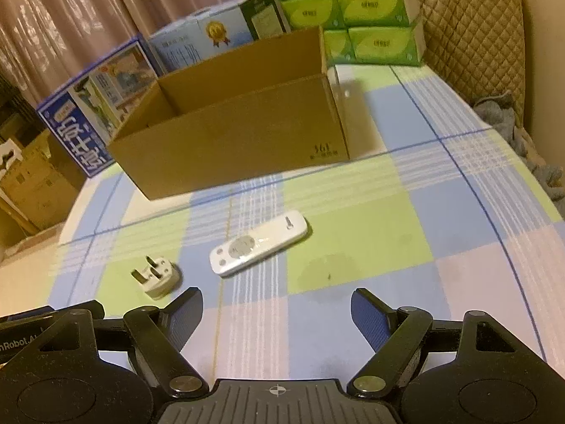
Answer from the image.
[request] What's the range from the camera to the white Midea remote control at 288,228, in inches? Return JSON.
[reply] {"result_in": 13.3}
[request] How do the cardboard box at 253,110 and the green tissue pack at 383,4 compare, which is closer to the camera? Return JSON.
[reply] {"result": "cardboard box"}
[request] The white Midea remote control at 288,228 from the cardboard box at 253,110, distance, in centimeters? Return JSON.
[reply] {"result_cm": 14.1}
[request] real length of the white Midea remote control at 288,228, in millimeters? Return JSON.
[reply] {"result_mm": 115}
